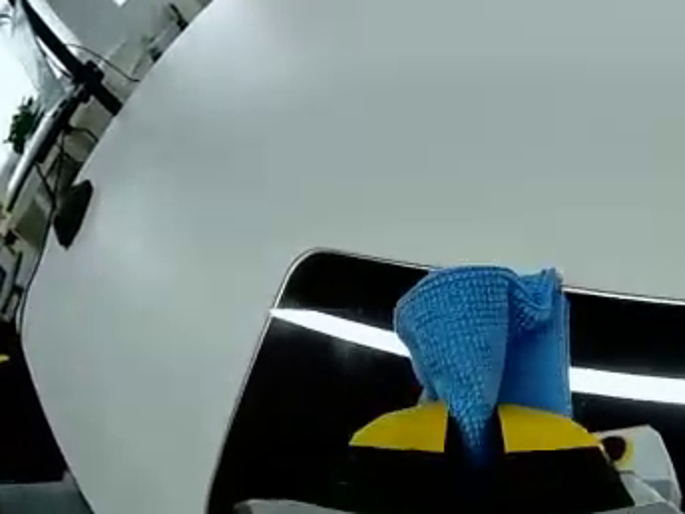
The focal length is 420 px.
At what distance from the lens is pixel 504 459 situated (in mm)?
75

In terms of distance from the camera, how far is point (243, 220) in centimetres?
26.1

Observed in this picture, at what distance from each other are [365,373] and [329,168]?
0.12 m

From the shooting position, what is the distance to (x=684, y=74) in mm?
138

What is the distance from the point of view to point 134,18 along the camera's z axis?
3677 millimetres

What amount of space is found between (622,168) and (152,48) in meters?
5.02

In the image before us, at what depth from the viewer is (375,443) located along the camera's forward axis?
0.09 meters

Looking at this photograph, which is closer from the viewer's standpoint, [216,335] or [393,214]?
[393,214]

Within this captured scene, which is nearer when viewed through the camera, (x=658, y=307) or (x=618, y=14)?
(x=658, y=307)

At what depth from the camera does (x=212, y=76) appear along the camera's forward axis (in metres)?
0.45

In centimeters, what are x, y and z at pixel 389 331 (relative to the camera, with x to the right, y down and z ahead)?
(1.8, 2.9, 16.3)

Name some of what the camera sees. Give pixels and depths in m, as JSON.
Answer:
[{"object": "blue cleaning cloth", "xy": [484, 331], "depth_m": 0.098}, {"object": "round white table", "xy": [648, 52], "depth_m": 0.155}]

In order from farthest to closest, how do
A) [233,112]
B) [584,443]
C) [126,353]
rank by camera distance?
[233,112]
[126,353]
[584,443]

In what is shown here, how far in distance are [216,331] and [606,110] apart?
0.762ft

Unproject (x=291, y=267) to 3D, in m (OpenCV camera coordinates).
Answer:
(-0.026, 0.006, 0.212)

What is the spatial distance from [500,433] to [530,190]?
0.11 meters

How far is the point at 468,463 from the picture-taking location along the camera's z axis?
0.284 feet

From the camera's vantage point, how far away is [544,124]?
171mm
